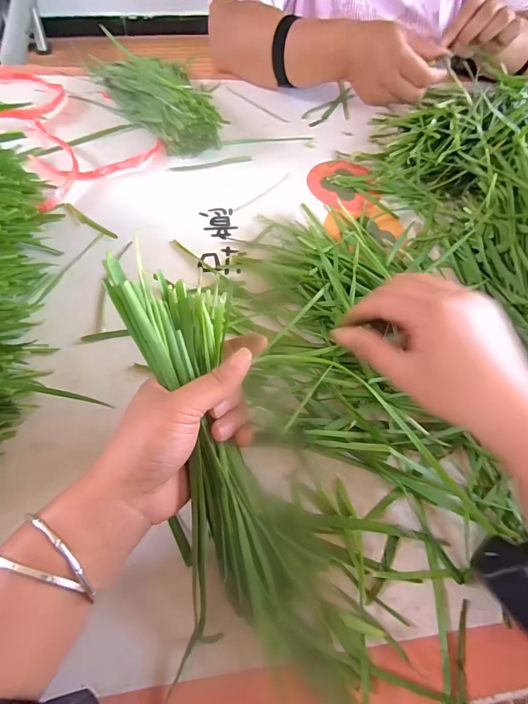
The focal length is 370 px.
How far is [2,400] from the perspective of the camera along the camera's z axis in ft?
0.930

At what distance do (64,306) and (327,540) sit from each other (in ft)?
0.981

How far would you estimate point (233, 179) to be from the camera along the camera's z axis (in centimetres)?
45.9

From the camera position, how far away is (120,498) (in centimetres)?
20.3

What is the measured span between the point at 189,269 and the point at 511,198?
339 millimetres

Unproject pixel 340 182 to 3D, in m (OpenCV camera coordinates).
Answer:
(0.096, -0.211, 0.465)

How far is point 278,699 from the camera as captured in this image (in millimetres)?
218

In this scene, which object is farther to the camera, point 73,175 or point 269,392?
point 73,175

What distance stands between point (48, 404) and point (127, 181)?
28.9 cm

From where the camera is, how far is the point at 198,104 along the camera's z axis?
447 mm

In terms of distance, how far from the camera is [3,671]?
0.551ft

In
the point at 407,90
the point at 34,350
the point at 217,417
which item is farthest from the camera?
the point at 407,90

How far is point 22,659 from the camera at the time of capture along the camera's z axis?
172 mm

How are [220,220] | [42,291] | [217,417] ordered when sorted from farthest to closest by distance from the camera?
1. [220,220]
2. [42,291]
3. [217,417]

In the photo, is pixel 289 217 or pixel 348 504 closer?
pixel 348 504

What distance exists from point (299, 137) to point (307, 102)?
108 millimetres

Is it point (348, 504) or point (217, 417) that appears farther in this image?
point (348, 504)

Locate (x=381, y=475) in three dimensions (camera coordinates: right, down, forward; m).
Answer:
(0.091, 0.096, 0.289)

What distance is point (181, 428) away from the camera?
212 mm

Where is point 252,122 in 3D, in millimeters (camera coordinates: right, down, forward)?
(-16, -328, 534)

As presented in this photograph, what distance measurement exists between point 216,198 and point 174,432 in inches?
12.79

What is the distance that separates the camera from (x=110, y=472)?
203 mm

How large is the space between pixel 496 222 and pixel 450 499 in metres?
0.281
